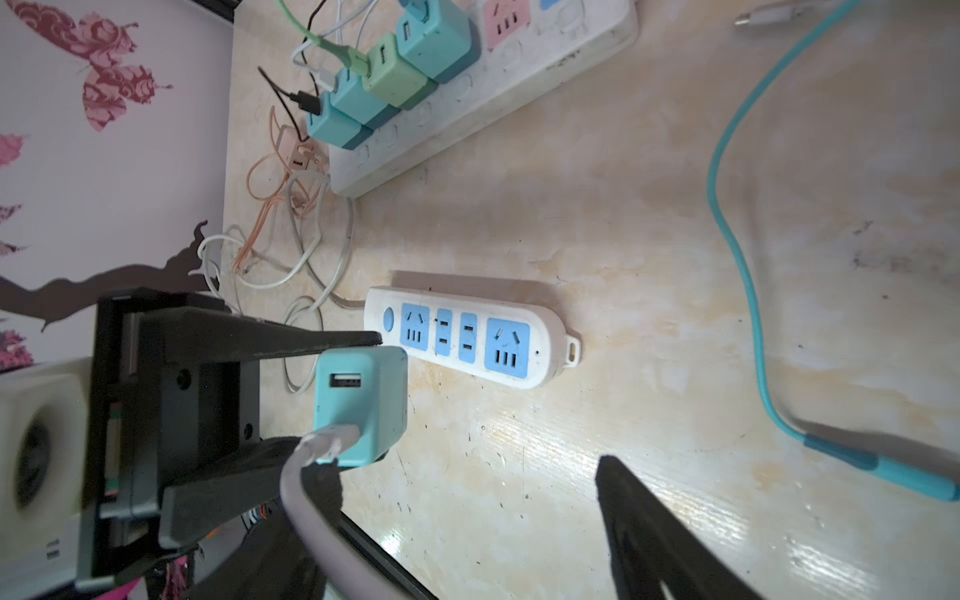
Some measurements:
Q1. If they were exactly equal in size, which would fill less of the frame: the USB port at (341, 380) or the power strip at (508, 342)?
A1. the power strip

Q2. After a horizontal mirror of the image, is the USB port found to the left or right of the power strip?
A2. right

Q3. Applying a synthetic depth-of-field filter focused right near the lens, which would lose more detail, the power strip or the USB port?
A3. the power strip

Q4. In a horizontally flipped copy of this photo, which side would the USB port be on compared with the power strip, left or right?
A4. right

